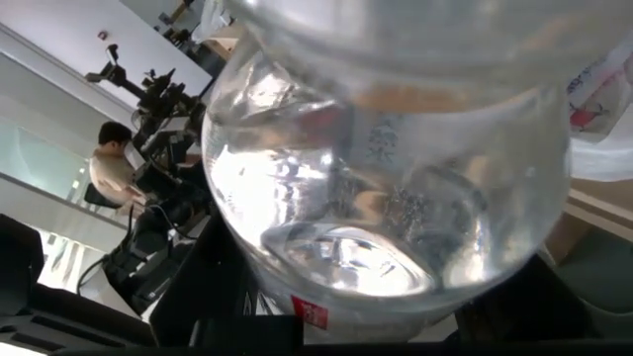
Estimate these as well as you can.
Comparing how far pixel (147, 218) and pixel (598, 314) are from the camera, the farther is pixel (598, 314).
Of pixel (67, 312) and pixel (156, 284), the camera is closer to pixel (67, 312).
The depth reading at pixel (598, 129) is 0.50 metres.
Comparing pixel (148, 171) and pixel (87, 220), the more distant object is pixel (87, 220).
